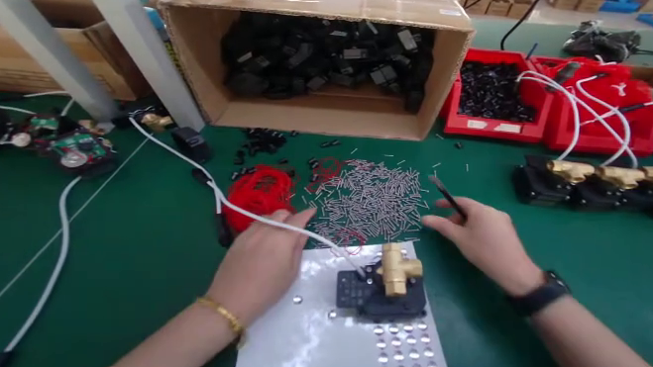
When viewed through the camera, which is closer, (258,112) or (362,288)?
(362,288)

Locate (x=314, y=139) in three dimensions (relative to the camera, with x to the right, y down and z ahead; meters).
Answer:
(-0.021, -0.097, 0.521)

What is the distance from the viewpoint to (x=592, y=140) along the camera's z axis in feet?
1.51

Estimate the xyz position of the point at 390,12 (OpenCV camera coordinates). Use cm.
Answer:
(7.2, -25.9, 29.6)

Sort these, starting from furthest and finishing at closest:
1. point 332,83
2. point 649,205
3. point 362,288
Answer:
point 332,83 → point 649,205 → point 362,288

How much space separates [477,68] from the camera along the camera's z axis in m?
0.54

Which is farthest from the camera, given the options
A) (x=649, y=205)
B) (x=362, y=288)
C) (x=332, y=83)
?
(x=332, y=83)

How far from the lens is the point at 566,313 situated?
29.1cm

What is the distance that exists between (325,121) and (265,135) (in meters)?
0.11

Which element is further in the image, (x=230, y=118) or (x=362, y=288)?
(x=230, y=118)

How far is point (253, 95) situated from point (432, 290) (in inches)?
19.74

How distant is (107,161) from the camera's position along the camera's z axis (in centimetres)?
49.4

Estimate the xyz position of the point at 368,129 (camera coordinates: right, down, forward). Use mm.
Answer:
(73, -124, 532)

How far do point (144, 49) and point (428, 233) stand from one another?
472 millimetres

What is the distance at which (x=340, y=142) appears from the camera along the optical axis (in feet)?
1.70

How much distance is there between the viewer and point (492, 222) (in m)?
0.34

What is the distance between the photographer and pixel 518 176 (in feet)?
1.49

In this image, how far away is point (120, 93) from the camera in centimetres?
58.1

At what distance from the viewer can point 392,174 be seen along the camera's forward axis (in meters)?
0.48

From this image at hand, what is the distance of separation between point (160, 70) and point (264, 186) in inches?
10.05

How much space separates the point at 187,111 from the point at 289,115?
6.46 inches

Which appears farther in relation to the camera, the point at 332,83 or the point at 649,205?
the point at 332,83

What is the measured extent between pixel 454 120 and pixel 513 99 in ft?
0.45
